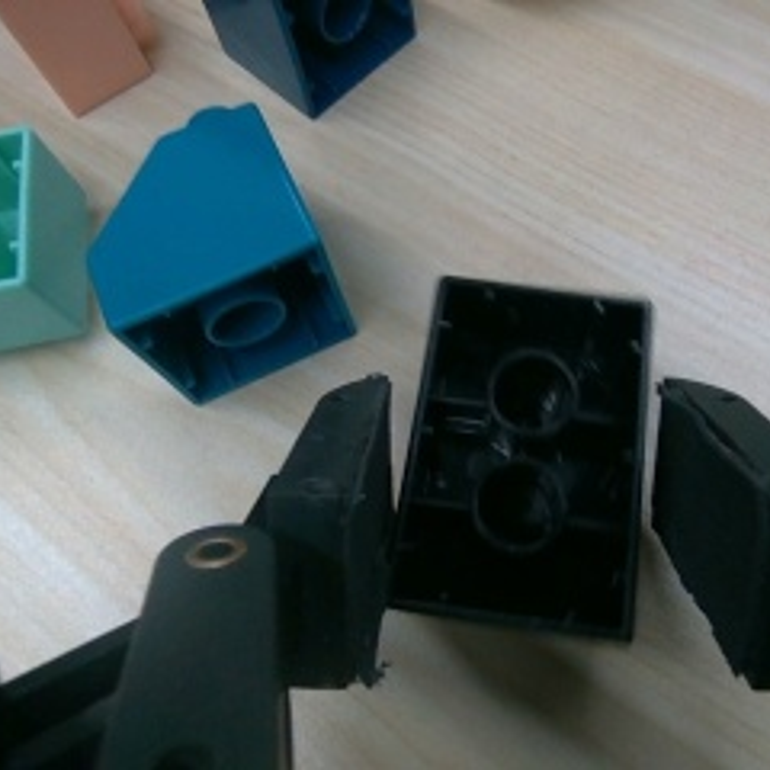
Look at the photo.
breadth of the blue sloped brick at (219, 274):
3.1cm
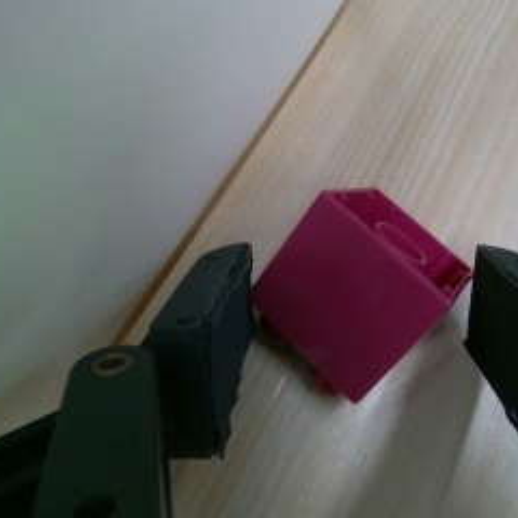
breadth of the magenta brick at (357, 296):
2.8cm
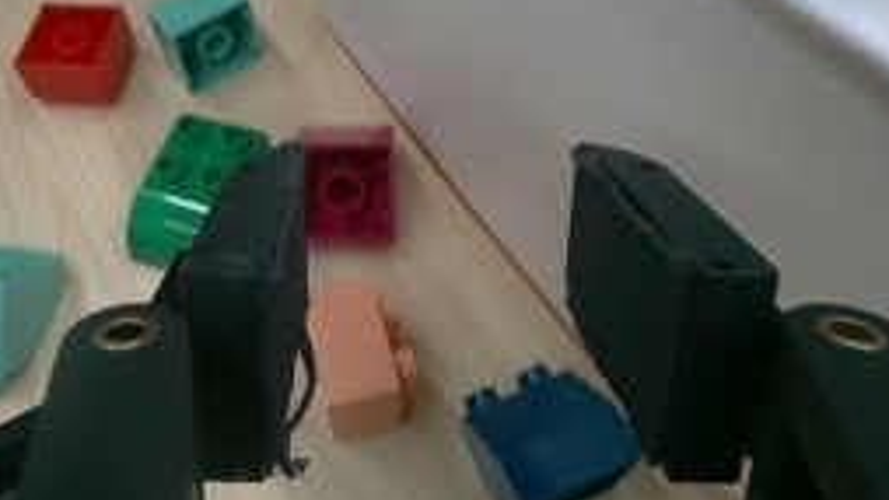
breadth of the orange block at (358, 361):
2.3cm
